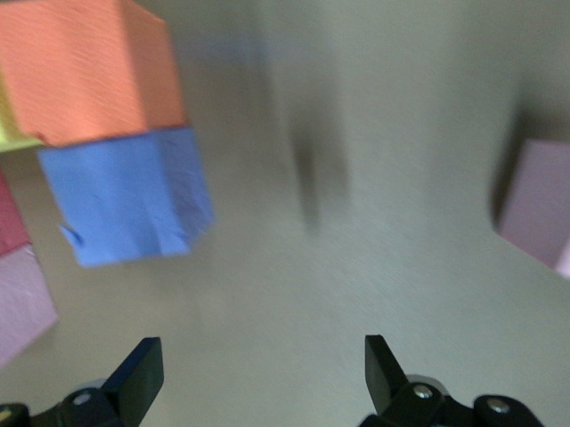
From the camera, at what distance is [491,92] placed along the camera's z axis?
0.20 m

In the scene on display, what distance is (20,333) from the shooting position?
0.743ft

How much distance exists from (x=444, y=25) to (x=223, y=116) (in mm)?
139

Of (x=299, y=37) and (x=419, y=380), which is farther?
(x=419, y=380)

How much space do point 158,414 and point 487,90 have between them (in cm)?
34.0

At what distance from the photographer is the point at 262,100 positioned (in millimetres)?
211

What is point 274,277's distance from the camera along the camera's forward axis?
0.24m

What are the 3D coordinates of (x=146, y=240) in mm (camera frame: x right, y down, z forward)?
(-71, 13, 174)

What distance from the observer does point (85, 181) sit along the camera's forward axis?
167 mm

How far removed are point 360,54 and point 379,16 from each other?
0.89 inches

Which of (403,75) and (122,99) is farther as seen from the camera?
(403,75)

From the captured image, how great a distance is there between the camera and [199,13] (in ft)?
0.65

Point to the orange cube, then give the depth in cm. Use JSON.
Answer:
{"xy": [90, 72], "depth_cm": 15.0}

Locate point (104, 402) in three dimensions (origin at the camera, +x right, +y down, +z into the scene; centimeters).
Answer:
(-5.4, 5.6, 10.1)

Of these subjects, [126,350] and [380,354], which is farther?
[126,350]

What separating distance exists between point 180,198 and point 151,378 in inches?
3.33

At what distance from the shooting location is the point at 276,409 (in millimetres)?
278

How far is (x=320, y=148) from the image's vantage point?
8.55 inches
